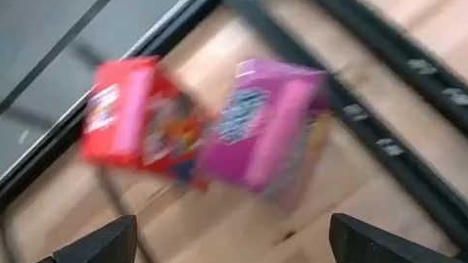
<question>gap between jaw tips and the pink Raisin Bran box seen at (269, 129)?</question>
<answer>about 84 millimeters</answer>
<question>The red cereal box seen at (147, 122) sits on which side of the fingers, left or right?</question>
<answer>left</answer>
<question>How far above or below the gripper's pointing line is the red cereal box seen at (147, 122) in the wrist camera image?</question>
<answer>13 millimeters up</answer>
